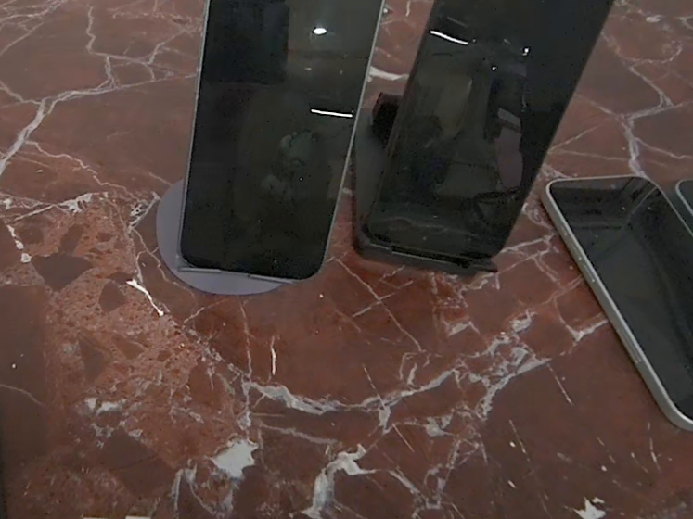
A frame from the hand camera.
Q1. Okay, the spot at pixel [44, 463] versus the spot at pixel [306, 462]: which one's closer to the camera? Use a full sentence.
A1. Weighing the spot at pixel [44, 463] against the spot at pixel [306, 462] for camera distance, the nearer is the spot at pixel [44, 463].

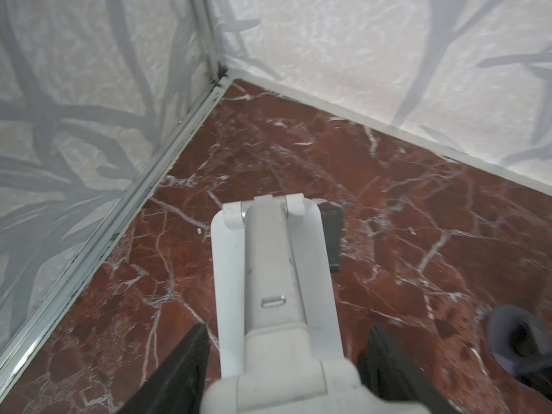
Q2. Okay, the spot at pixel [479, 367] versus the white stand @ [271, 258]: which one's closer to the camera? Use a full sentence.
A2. Weighing the spot at pixel [479, 367] against the white stand @ [271, 258] for camera distance, the nearer is the white stand @ [271, 258].

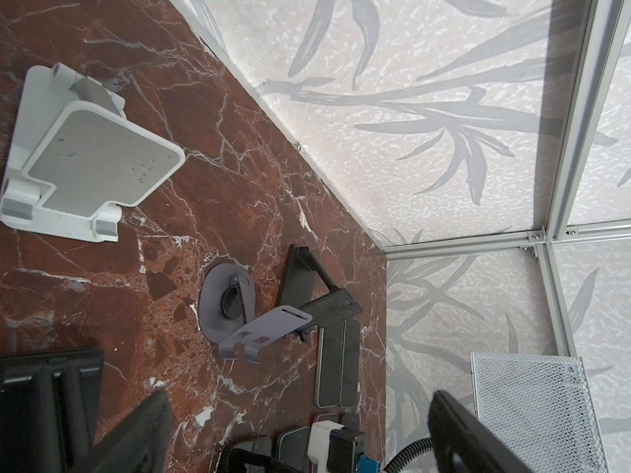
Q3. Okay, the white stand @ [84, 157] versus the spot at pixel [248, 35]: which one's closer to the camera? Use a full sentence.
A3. Weighing the white stand @ [84, 157] against the spot at pixel [248, 35] for camera distance, the nearer is the white stand @ [84, 157].

